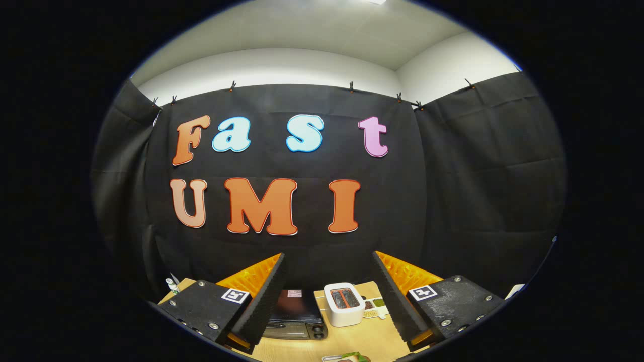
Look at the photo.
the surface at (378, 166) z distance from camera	82.6 centimetres
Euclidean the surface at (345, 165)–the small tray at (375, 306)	76.1 centimetres
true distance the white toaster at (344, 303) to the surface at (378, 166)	73.5 centimetres
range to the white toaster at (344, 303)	41.8 centimetres
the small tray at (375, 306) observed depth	47.6 centimetres
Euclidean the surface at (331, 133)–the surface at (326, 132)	2.6 centimetres
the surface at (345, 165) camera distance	79.2 centimetres
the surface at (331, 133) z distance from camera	79.8 centimetres
